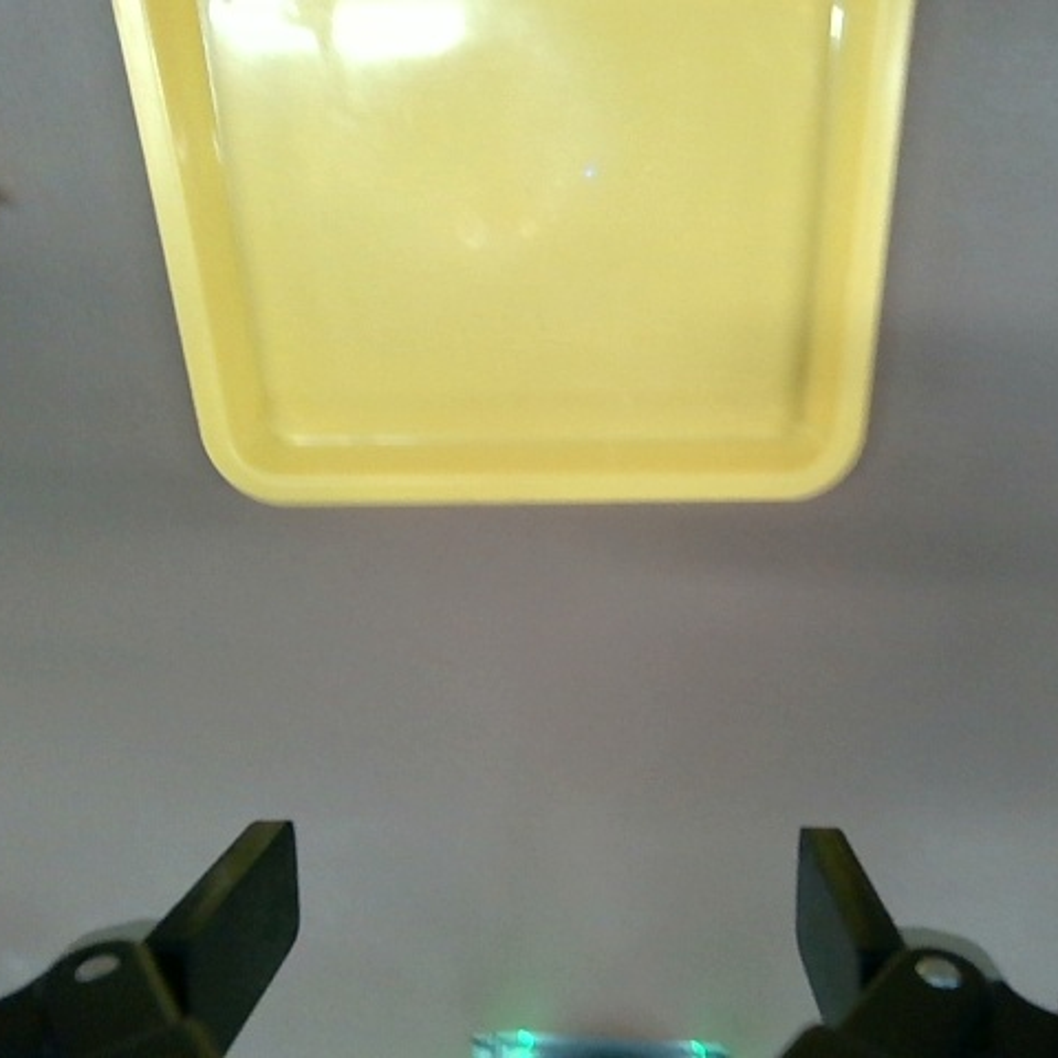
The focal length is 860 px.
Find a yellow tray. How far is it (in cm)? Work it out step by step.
Position in the image: (530, 219)
Edges: (164, 253), (884, 253)
Size in the image = 884 - 164 = 720 px
Actual size: about 33.3 cm
Distance = focal length * actual size / size in the image = 860 * 33.3 / 720 = 39.8 cm
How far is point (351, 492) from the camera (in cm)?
44.0
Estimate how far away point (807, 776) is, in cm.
54.7
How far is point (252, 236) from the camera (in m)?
0.41
